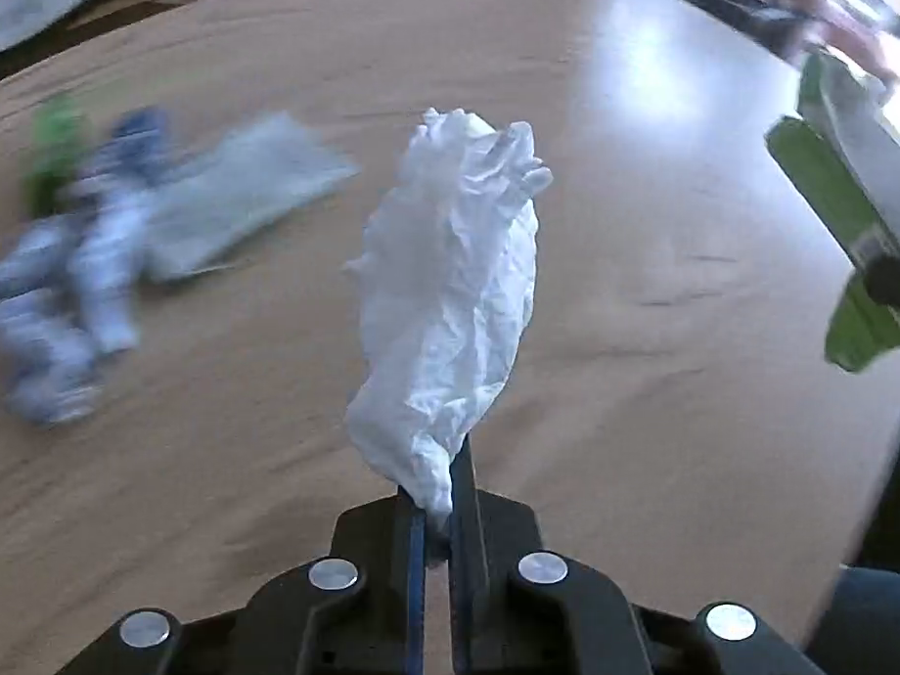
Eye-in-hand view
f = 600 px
Operator: In the actual world, the flat grey packet near column 240, row 191 is how far from the crumpled white tissue near column 450, row 298? (in m) Answer in a sentence.
Robot: The distance from the flat grey packet to the crumpled white tissue is 0.180 m.
Operator: Measure the width of the crumpled white tissue from the image. (in m) Answer in a sentence.
Robot: The real width of the crumpled white tissue is roughly 0.037 m.
Operator: Which is at a greater distance from the camera, the crumpled white tissue or the green scrap? Answer in a sentence.
Robot: Depth comparison of the crumpled white tissue and the green scrap: the farther is the green scrap.
Operator: Work out how far the flat grey packet is from the camera's viewpoint. (in m) Answer in a sentence.
Robot: The z-distance from the camera to the flat grey packet is 0.266 m.
